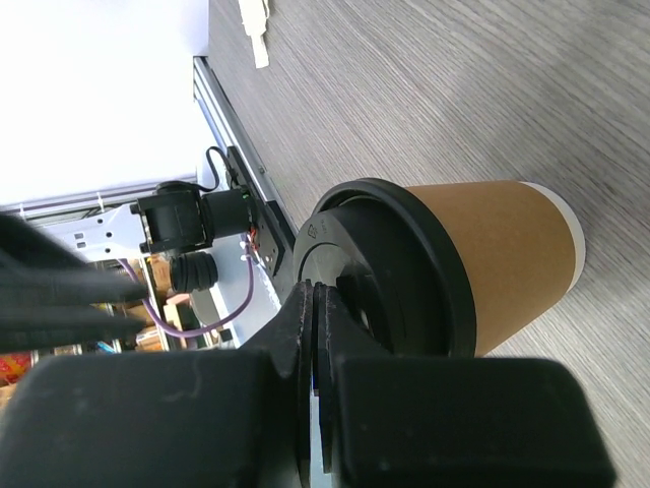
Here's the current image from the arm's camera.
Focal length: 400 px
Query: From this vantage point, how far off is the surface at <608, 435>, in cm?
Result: 18.0 centimetres
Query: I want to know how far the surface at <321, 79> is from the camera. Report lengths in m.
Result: 0.330 metres
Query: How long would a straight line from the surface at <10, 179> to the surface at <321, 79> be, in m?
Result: 0.674 metres
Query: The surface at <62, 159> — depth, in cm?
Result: 71.7 centimetres
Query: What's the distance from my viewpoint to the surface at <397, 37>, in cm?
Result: 24.1 centimetres
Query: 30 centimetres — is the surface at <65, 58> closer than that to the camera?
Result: Nope
